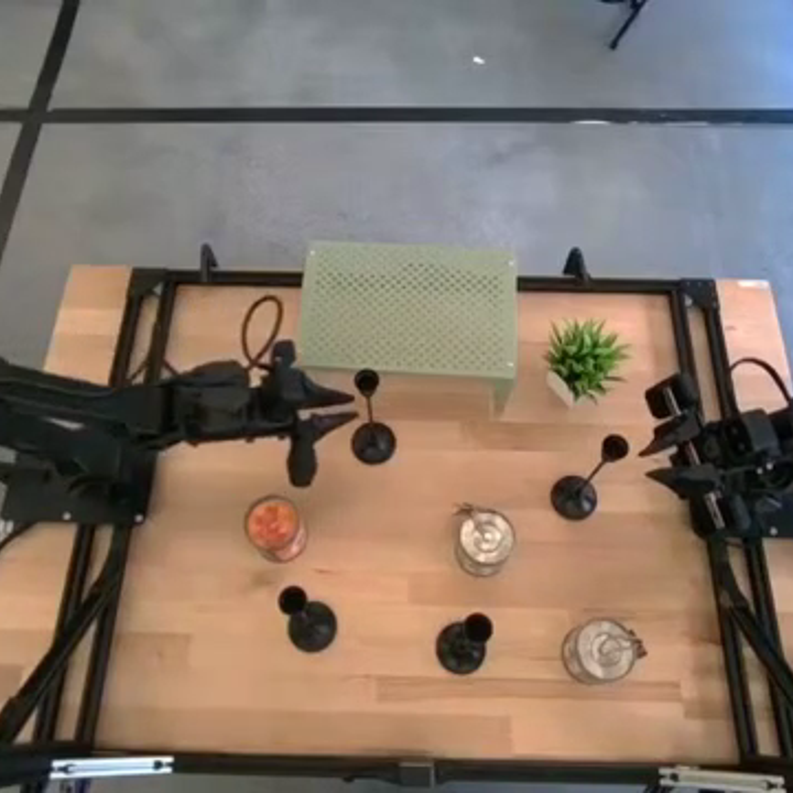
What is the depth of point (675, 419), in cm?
80.7
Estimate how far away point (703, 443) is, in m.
0.80
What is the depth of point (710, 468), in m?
0.77
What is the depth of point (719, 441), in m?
0.79
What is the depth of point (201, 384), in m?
0.78
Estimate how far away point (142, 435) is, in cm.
81.1
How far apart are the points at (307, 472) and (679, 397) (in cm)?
45.1
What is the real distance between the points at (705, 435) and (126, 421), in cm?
66.3
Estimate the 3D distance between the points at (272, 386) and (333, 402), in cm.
11.2
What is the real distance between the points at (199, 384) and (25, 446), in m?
0.24
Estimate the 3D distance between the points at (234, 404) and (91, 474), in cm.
26.4
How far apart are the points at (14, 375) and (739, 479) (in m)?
0.88
